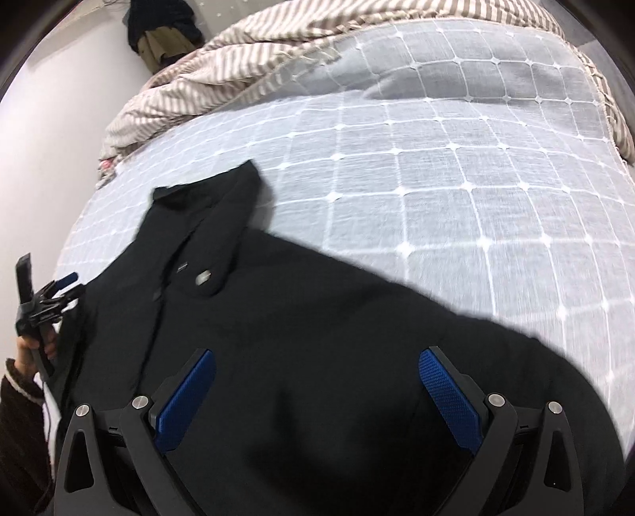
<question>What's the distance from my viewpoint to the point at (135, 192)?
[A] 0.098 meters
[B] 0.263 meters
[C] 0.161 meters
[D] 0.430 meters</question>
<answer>[D] 0.430 meters</answer>
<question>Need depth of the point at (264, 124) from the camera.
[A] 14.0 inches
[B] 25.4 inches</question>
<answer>[A] 14.0 inches</answer>
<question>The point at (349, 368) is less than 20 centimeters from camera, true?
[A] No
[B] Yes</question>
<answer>[B] Yes</answer>
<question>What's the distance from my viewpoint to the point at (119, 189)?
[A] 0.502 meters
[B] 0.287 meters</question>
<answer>[A] 0.502 meters</answer>
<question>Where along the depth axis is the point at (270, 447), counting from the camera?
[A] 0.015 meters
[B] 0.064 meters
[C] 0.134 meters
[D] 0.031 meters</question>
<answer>[C] 0.134 meters</answer>
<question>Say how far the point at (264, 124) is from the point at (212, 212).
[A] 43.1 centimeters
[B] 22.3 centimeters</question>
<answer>[B] 22.3 centimeters</answer>
